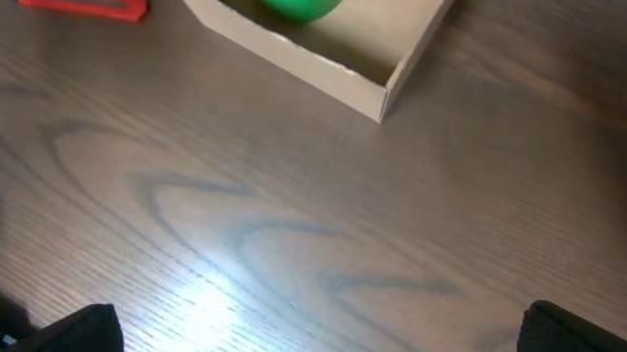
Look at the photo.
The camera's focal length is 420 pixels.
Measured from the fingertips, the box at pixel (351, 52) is 12.8 inches away.
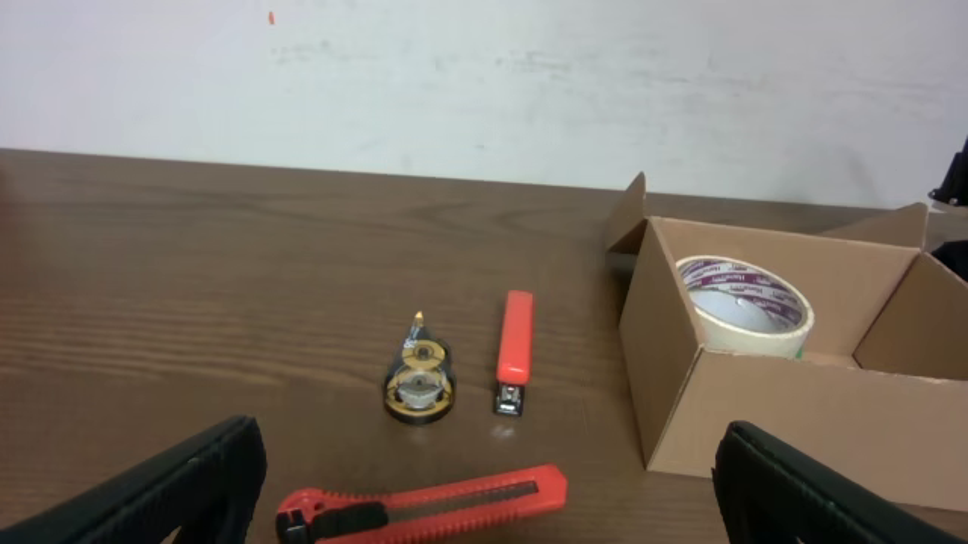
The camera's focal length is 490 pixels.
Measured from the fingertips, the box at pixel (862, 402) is 9.1 inches away.
